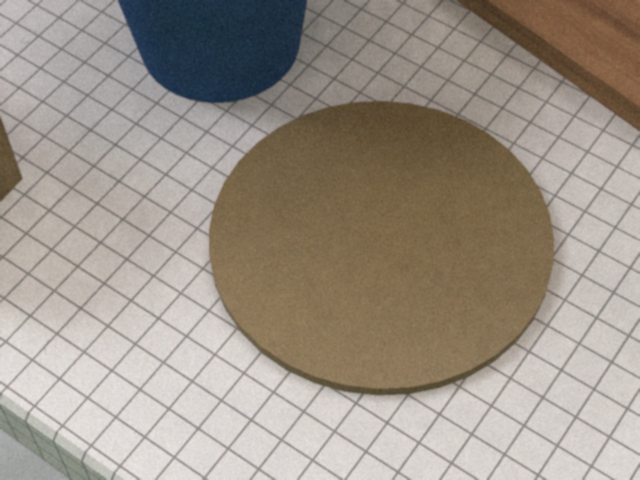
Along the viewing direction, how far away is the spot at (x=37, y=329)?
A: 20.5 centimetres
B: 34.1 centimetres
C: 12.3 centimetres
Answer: B
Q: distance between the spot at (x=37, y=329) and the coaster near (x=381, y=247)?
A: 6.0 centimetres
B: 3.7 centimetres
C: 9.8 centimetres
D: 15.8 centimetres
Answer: C
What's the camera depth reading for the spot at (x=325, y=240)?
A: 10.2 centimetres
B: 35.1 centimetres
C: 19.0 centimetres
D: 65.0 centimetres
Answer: B
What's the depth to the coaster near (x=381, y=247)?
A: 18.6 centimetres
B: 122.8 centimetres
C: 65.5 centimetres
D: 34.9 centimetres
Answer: D
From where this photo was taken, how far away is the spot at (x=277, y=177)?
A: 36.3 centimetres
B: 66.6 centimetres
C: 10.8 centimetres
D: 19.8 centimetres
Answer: A
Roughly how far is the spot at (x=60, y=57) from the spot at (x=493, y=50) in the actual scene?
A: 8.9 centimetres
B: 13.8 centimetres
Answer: B
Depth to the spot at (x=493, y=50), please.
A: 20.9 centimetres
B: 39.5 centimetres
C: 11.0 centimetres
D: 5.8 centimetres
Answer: B
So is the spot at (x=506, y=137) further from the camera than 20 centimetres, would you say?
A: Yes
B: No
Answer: A
